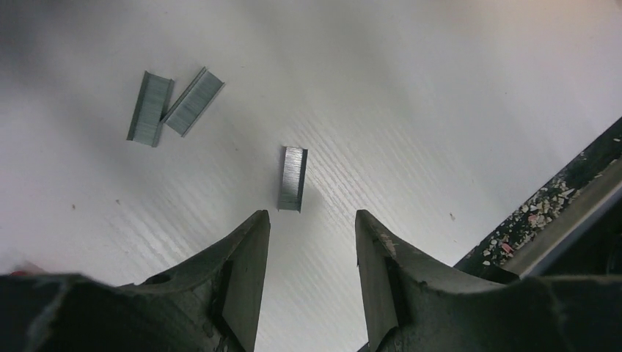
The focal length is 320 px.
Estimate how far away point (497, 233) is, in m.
0.232
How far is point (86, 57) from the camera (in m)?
0.155
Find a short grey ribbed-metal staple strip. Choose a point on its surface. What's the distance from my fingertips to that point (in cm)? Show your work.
Where the fingertips would meet: at (311, 216), depth ≈ 14.9 cm
Short grey ribbed-metal staple strip: at (294, 164), depth ≈ 18.2 cm
Ahead = object depth - fingertip depth = 18.2 - 14.9 = 3.3 cm
Right of the fingertips ≈ -1.0 cm
Down from the fingertips ≈ -2.6 cm
Distance = √(ahead² + right² + down²) = √(3.3² + (-1.0)² + (-2.6)²) = 4.3 cm
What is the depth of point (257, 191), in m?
0.179
